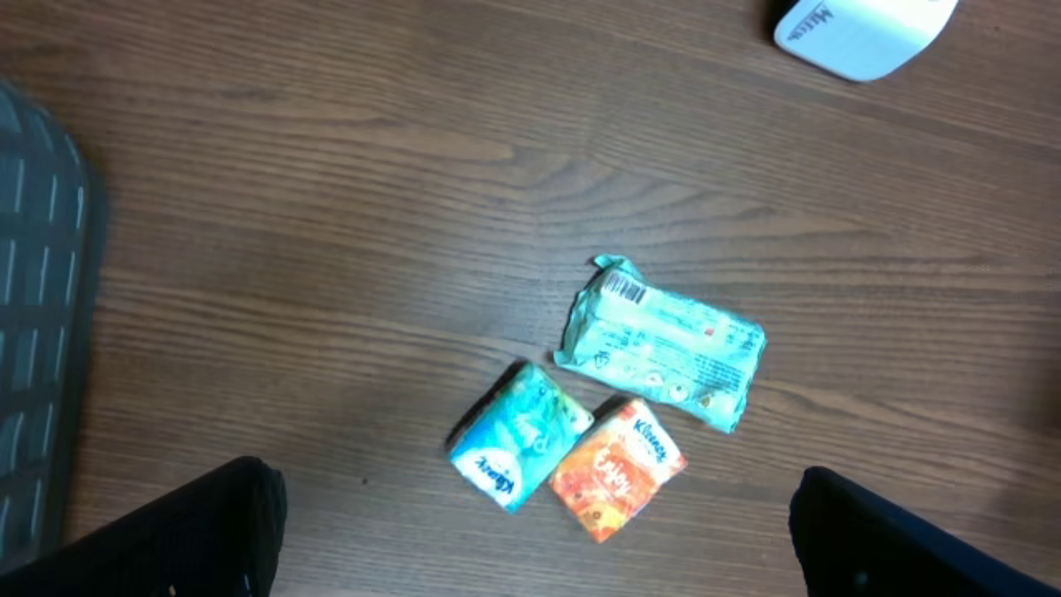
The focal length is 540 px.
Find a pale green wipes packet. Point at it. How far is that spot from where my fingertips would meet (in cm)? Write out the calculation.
Where the fingertips would meet: pixel (527, 490), depth ≈ 9.5 cm
Pale green wipes packet: pixel (654, 342), depth ≈ 32.9 cm
Ahead = object depth − fingertip depth = 32.9 − 9.5 = 23.4 cm
Right of the fingertips ≈ 7.5 cm
Down from the fingertips ≈ -0.8 cm
Straight-line distance = √(ahead² + right² + down²) = √(23.4² + 7.5² + (-0.8)²) = 24.6 cm
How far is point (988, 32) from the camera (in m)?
0.409
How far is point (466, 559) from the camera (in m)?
0.330
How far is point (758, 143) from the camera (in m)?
0.372
